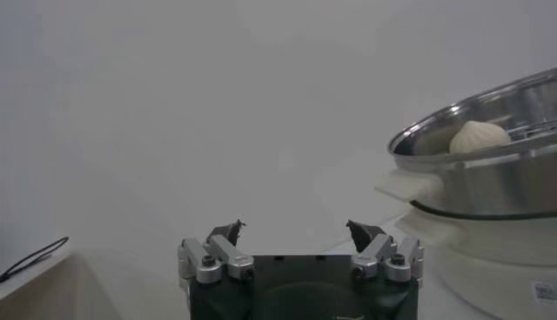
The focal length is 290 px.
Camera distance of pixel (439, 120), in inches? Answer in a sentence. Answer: From the viewpoint of this photo, pixel (439, 120) is 18.1in away.
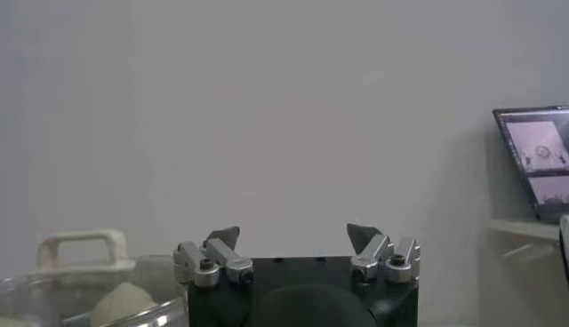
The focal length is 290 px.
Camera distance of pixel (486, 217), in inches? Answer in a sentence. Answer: From the viewpoint of this photo, pixel (486, 217) is 27.5in away.
